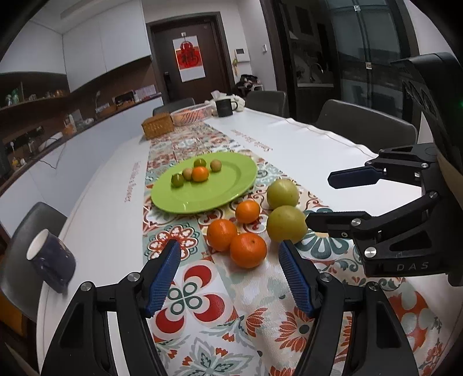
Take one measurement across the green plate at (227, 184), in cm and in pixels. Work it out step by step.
Real span ≈ 21.2 cm
Edge pixels: (152, 201), (255, 163)
Span in pixels = √((255 - 152)² + (201 - 163)²) = 110 px
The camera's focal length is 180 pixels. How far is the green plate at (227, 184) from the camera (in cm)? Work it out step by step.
Depth = focal length × real span / span in pixels = 180 × 21.2 / 110 = 34.7 cm
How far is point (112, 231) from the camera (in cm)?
29.0
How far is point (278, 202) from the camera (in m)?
0.24
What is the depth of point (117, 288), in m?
0.06
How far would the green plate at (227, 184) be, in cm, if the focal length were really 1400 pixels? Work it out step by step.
Depth = focal length × real span / span in pixels = 1400 × 21.2 / 110 = 269.8 cm
